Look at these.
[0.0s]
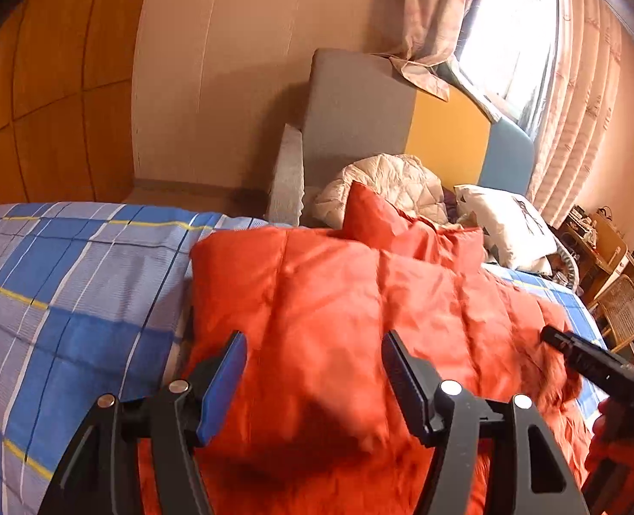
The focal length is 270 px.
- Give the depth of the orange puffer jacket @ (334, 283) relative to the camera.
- 6.8 inches.
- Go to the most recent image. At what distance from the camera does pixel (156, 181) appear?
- 47.1 inches.
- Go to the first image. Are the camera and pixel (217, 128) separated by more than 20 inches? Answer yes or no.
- Yes.
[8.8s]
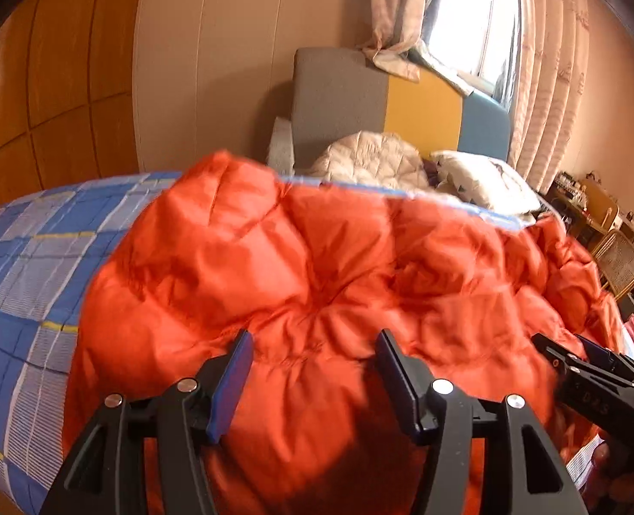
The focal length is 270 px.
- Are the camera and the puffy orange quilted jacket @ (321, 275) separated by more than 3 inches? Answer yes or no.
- Yes.
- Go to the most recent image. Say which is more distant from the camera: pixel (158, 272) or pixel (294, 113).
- Pixel (294, 113).
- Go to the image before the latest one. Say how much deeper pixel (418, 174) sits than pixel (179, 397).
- 27.4 inches.
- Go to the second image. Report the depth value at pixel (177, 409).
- 2.3 inches.
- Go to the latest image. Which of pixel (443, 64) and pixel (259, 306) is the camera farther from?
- Pixel (443, 64).
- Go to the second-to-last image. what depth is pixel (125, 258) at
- 9.2 inches.
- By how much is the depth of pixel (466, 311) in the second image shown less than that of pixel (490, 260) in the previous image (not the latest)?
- 22.1 inches.
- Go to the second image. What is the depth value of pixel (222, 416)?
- 2.6 inches.
